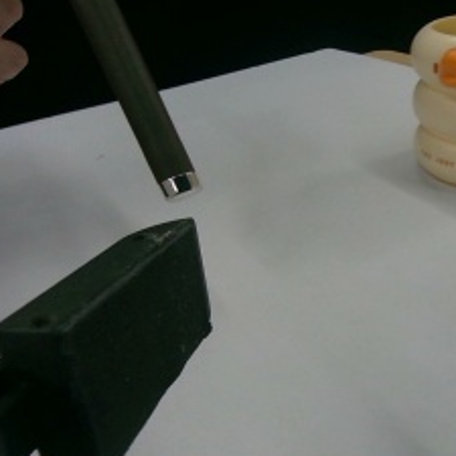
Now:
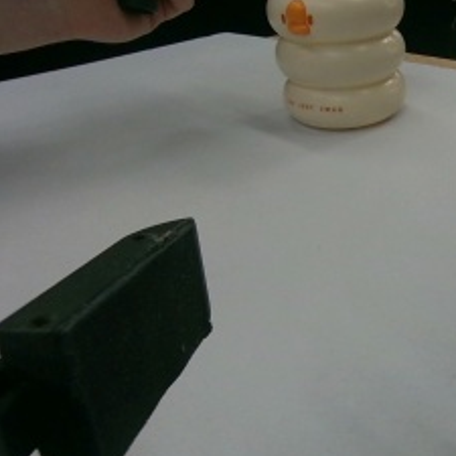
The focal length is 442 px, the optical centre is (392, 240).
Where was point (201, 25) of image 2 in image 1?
[303, 38]
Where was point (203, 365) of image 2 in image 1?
out of view
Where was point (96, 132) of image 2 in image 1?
[214, 169]
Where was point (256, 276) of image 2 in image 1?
[416, 401]
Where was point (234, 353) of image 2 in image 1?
out of view
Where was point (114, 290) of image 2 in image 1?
on the gripper
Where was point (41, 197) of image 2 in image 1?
hidden
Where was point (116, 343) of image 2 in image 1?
on the gripper
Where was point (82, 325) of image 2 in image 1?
on the gripper
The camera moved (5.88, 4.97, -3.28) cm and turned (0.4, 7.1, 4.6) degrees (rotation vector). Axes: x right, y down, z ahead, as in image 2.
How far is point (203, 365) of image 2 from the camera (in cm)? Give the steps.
In image 1: out of view, so can't triangulate
Depth by eye ≈ 17.1 cm
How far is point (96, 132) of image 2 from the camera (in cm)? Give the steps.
In image 1: (214, 169)
Lens distortion: small
Corrected for the turn = (214, 169) rotated by (-0.4, -7.1, -4.6) degrees = (141, 186)
Parallax in y = 186 − 132 = 54 px
Pixels from centre = 186 − 240 = -54 px
Depth = (focal length × move down − pixels from centre × move ahead) / parallax = (442 × 4.97 − (-54) × (-3.28)) / 54 = (2196.74 − 177.12) / 54 = 2019.62 / 54 = 37.4 cm
